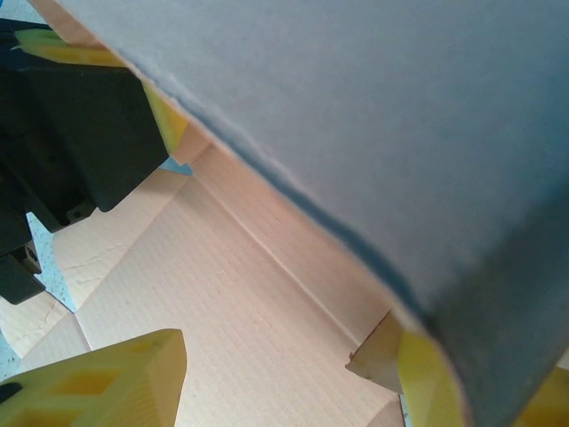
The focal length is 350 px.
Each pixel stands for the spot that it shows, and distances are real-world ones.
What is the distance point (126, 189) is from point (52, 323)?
0.110 metres

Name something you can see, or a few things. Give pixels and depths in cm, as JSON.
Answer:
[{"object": "paper box", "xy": [222, 302], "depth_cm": 16.2}]

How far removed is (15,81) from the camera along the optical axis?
0.103 meters

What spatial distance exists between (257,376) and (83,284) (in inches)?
4.50

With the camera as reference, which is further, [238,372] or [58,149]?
[238,372]

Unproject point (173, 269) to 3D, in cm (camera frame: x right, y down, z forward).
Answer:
(-5.6, 2.6, 17.4)

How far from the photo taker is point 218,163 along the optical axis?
17.5cm

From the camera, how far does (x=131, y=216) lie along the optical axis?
0.190 m

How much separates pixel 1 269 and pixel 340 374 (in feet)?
0.404

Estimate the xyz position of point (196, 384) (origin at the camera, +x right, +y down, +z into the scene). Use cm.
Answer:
(-4.2, 7.9, 16.2)

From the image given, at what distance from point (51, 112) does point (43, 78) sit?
1.0cm

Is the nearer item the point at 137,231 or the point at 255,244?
the point at 255,244

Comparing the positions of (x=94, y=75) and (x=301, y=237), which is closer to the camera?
(x=94, y=75)

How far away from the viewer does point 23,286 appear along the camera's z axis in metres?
0.114

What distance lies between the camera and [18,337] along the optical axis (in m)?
0.198

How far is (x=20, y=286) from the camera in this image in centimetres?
11.3

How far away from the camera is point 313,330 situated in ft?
0.478

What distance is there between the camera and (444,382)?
0.068 m
